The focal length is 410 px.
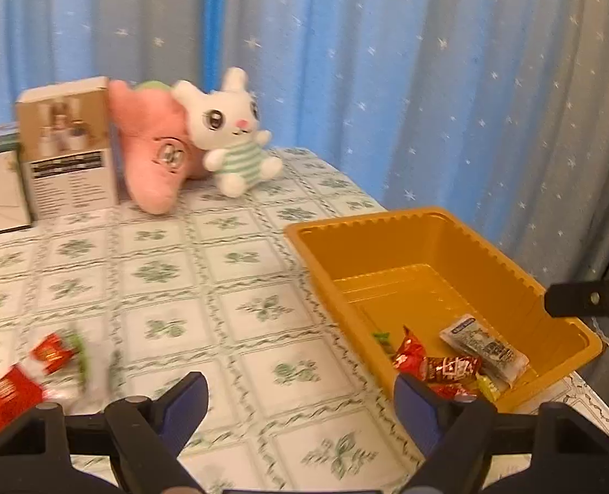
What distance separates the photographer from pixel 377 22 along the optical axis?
0.753 metres

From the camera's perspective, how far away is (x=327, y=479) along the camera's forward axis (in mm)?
252

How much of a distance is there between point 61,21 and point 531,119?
110.1cm

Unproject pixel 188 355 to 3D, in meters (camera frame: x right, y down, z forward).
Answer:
(-0.102, 0.094, 0.342)

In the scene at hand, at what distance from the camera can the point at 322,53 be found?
0.774 metres

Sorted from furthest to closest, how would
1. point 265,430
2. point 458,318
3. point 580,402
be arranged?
point 458,318 > point 580,402 > point 265,430

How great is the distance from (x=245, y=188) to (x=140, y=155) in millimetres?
160

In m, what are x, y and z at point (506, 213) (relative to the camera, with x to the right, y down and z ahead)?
(0.573, -0.103, 1.075)

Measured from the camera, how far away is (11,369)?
272mm

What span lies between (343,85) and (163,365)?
695 mm

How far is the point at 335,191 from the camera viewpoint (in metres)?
0.646

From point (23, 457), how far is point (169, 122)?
0.563 meters

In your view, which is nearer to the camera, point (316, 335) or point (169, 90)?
point (316, 335)

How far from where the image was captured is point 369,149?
35.97 inches

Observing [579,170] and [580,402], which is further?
[579,170]

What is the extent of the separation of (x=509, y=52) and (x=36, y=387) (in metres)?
1.053

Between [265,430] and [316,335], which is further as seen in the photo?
[316,335]

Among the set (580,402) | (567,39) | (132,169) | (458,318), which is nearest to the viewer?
(580,402)

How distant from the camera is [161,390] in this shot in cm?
30.6

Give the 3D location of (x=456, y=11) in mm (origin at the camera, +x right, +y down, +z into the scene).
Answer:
(314, -497, 718)

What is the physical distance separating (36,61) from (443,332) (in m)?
0.906

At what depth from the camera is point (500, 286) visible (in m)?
0.397

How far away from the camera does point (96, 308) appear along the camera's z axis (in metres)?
0.375
